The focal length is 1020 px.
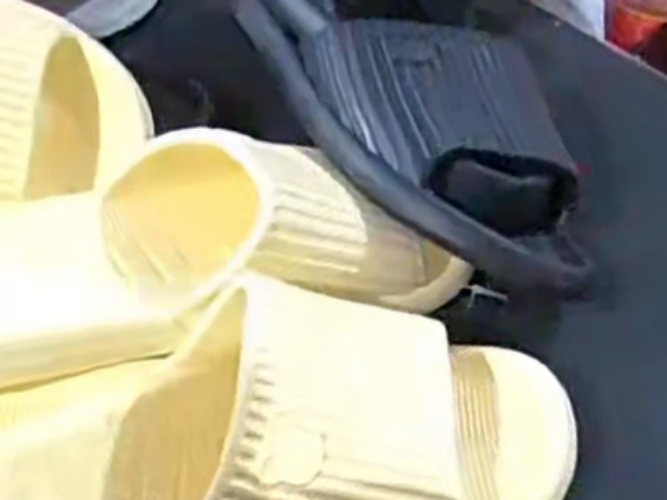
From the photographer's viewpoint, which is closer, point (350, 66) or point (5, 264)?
point (5, 264)

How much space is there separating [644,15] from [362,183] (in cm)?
37.9

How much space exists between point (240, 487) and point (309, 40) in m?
0.236

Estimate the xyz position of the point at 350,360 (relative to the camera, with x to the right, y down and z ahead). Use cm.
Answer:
(0.6, 3.9, 35.7)

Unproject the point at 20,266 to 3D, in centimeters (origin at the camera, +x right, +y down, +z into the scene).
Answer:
(-12.5, 0.7, 41.4)

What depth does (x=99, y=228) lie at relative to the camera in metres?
0.437

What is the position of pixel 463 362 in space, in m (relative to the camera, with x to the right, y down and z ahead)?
(0.052, 0.045, 0.404)

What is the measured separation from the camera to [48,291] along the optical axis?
0.411m

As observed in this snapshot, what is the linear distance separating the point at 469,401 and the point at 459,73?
5.99 inches

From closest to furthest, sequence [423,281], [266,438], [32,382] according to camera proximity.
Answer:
1. [266,438]
2. [32,382]
3. [423,281]

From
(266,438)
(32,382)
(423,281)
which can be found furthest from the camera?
(423,281)

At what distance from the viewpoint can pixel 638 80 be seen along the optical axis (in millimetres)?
610

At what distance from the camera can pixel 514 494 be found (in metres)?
0.359

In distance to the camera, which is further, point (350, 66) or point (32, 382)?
point (350, 66)

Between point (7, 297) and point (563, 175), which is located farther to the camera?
point (563, 175)

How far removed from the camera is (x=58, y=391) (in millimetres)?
392

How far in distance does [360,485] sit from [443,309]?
12.8 centimetres

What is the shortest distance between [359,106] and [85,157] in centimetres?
13.1

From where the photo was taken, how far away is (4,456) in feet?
1.209

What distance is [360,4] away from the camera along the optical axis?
58.8cm

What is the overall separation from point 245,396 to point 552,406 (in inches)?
4.98

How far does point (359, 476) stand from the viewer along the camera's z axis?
0.336m

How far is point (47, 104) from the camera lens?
0.456 m
